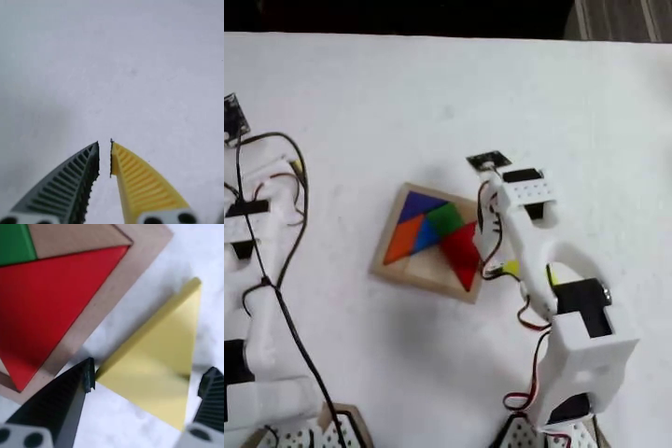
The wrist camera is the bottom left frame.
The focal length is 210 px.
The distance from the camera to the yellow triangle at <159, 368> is 10.5 centimetres.
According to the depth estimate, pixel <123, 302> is 9.7 centimetres from the camera.
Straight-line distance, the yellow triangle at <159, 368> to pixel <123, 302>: 3.7 centimetres.
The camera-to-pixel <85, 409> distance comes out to 14.0 centimetres.
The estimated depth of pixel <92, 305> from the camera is 8.8 centimetres.
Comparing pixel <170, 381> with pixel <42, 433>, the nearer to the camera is pixel <42, 433>.
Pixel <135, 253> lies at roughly 7.6 centimetres from the camera.
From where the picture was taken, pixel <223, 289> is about 9.2 centimetres away.
